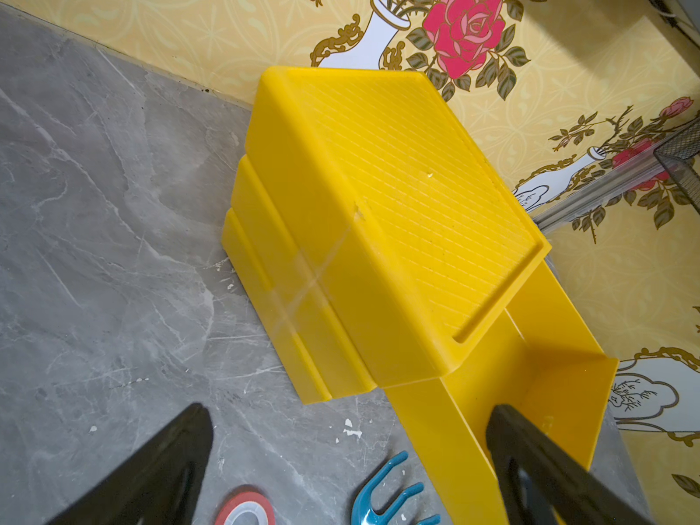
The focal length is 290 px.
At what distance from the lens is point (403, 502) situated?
12.98 inches

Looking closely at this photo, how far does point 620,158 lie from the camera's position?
0.666 metres

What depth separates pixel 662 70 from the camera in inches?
19.56

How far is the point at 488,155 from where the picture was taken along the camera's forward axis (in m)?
0.635

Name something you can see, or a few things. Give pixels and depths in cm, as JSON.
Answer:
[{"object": "drawer cabinet", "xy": [400, 182], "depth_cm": 20.4}]

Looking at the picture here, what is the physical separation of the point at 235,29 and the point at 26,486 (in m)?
0.505

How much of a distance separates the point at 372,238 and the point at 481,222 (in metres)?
0.116

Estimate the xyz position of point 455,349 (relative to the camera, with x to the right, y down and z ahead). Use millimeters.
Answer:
(57, 44, 160)

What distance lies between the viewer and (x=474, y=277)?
20.1 centimetres

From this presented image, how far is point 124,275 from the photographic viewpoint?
29.5 centimetres

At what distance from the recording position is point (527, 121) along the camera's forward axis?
56.9cm

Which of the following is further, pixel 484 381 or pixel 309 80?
pixel 484 381

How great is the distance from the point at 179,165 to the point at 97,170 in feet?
0.273

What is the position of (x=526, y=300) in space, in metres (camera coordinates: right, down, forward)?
(0.176, 0.035, 0.296)

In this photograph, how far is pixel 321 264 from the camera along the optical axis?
20.3 cm

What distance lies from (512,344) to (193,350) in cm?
32.4

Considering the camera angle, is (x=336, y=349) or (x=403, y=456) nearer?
(x=336, y=349)
